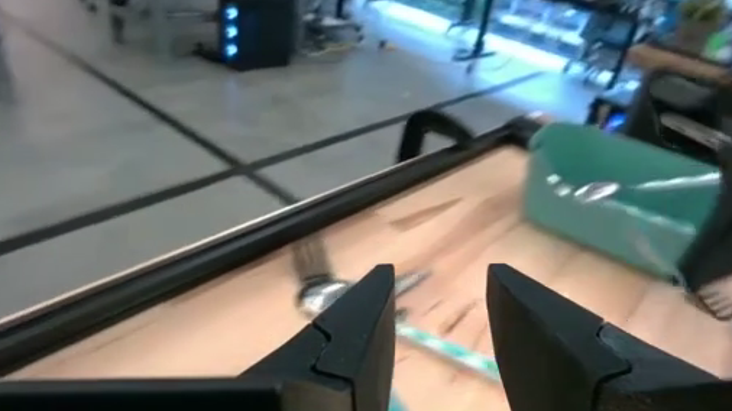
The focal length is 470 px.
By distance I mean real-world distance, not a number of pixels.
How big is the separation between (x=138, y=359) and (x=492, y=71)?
165.83 inches

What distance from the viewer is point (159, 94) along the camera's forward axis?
2688 millimetres

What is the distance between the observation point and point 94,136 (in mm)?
2196

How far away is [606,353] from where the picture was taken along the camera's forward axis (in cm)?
6.2

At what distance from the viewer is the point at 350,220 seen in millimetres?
438

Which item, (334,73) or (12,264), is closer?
(12,264)

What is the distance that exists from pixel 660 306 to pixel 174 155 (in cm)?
208.9

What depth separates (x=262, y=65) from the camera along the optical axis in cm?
326.3

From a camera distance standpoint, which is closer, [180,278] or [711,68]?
[180,278]

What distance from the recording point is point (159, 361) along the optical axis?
0.28 m

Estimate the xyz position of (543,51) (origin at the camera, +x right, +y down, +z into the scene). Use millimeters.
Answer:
(1680, -1460, 4311)

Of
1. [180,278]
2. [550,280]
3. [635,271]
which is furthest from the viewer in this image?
[635,271]

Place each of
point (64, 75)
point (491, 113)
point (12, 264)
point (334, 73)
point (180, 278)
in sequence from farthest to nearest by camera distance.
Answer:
point (334, 73)
point (491, 113)
point (64, 75)
point (12, 264)
point (180, 278)

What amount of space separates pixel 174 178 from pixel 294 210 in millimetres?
1740

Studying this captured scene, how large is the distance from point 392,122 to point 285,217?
2487 mm

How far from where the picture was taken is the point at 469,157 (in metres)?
0.58

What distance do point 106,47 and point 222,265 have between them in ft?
11.36

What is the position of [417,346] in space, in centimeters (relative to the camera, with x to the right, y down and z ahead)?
(3.6, 9.7, 31.9)

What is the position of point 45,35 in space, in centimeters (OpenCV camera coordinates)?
(-210.2, -111.9, 321.0)

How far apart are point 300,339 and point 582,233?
434 millimetres

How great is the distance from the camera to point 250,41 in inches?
122.06

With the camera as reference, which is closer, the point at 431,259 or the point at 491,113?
the point at 431,259

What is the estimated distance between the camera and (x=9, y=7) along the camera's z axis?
351.5cm
